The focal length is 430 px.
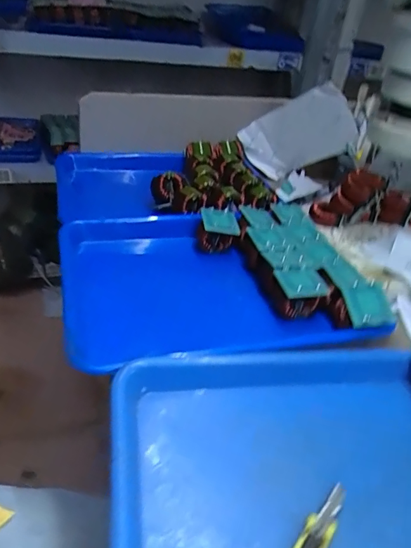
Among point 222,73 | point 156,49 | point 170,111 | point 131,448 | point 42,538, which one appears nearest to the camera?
point 131,448

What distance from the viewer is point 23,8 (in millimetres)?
1250

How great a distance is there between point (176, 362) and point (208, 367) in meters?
0.028

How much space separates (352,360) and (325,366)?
1.08 inches

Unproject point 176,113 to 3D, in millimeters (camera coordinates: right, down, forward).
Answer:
(-63, -348, 941)

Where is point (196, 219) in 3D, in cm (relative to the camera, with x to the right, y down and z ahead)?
(-1.1, -7.2, 57.7)

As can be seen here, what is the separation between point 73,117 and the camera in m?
1.687

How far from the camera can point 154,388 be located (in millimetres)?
364

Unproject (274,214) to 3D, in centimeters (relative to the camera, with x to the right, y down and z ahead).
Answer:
(9.9, -8.6, 61.9)

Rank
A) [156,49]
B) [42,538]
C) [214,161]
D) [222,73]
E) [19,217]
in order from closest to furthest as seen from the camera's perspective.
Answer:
[42,538], [214,161], [156,49], [222,73], [19,217]

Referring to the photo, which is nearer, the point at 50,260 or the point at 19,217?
the point at 50,260

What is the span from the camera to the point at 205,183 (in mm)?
655

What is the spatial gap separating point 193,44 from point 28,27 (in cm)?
48.7

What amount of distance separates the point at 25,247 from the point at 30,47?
0.691 meters

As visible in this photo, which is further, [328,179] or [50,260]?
[50,260]

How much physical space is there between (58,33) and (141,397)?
49.35 inches

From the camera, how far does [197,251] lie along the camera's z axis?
0.574m

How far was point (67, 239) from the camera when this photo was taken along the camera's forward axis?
1.689ft

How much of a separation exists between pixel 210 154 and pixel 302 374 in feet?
1.622

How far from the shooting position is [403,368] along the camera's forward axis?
394mm

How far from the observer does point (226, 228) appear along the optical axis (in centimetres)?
55.2

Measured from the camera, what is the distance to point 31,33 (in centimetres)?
121.4

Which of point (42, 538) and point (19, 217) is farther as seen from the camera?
point (19, 217)
